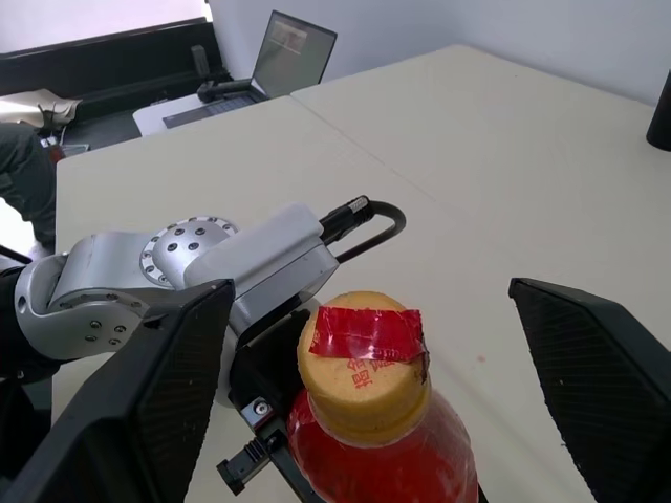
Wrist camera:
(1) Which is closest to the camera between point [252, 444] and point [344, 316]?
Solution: It's point [344, 316].
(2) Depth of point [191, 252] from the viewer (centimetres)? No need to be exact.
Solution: It's 20 cm away.
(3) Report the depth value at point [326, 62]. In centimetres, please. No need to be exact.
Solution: 86 cm from the camera.
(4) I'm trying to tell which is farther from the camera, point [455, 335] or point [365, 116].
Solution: That would be point [365, 116].
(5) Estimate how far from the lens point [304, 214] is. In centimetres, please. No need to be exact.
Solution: About 15 cm.
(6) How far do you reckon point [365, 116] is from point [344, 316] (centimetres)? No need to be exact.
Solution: The distance is about 59 cm.
